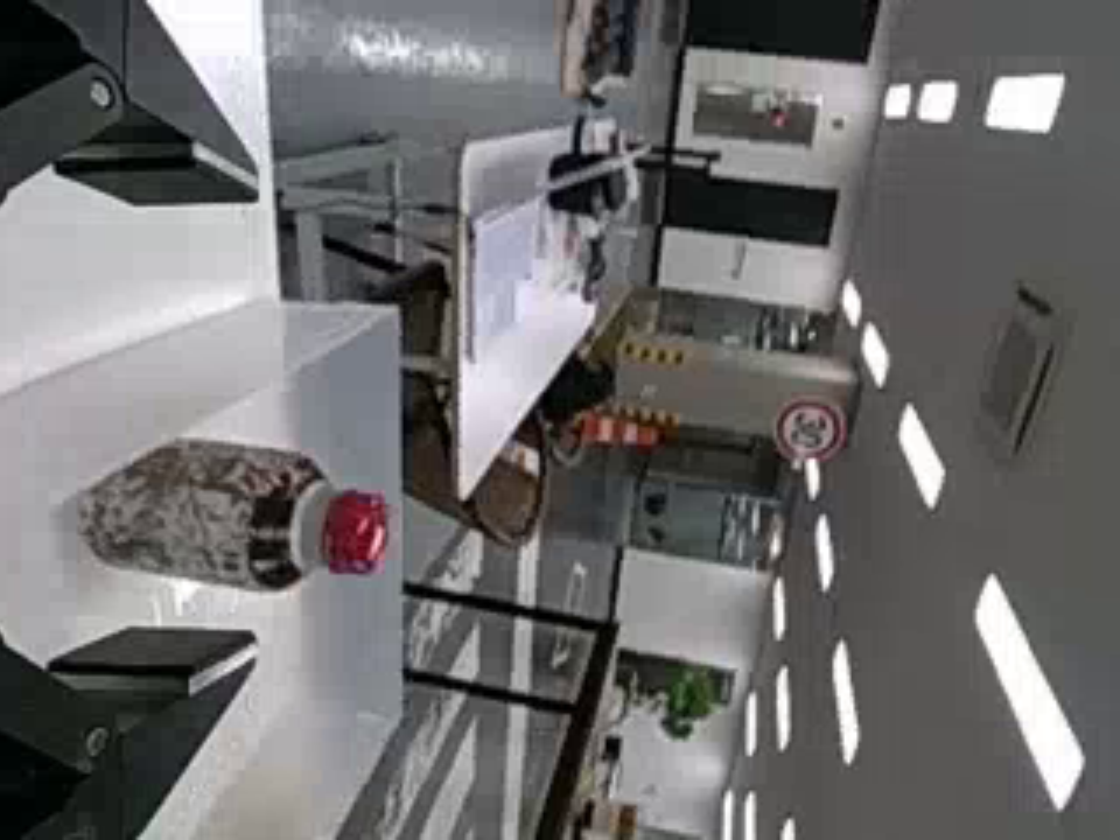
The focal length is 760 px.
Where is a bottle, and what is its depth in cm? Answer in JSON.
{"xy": [225, 516], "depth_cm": 32.5}
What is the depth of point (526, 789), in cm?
650.2
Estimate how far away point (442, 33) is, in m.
2.687
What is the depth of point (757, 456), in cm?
1328.5
